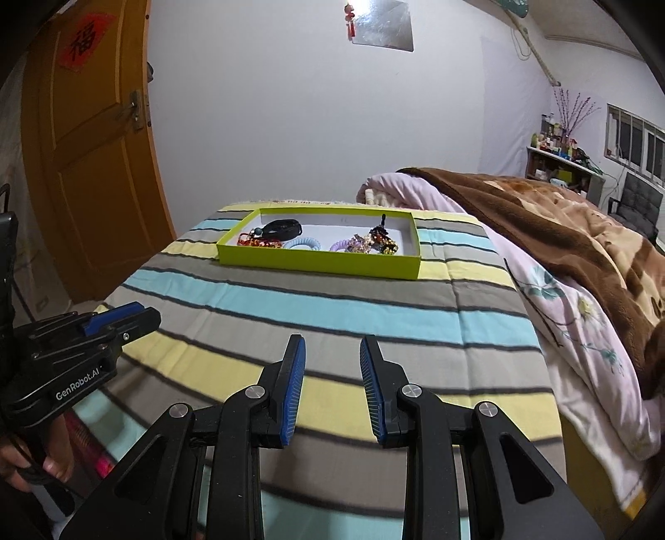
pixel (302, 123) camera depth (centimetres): 117
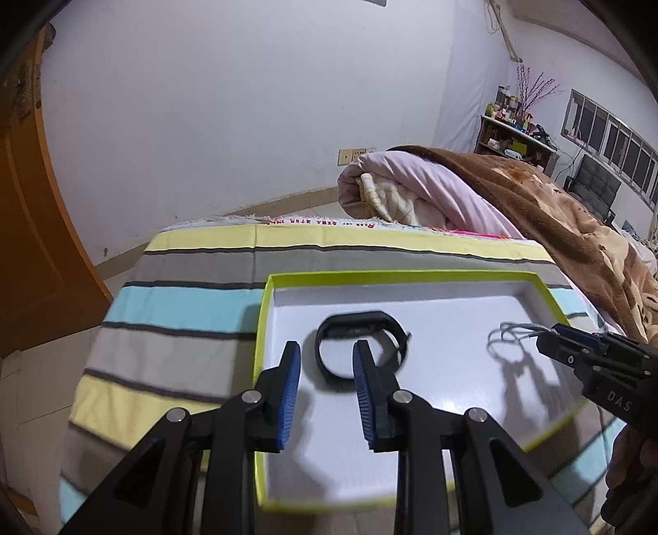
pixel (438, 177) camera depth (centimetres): 46
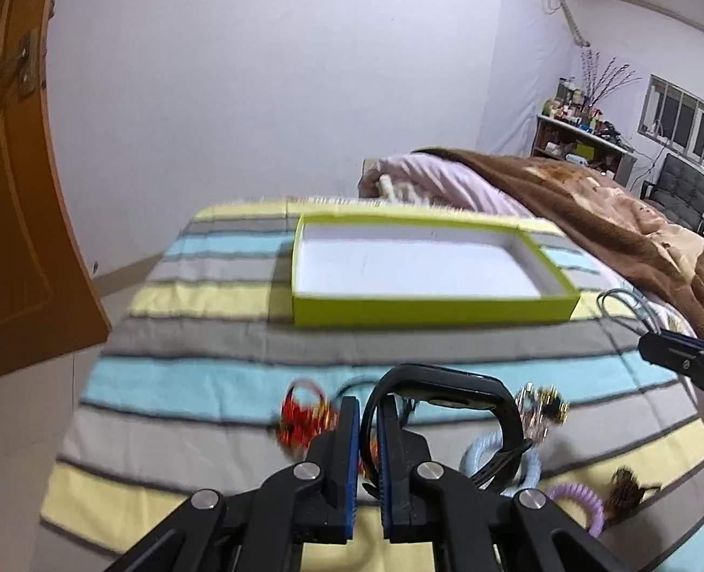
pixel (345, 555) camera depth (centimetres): 13
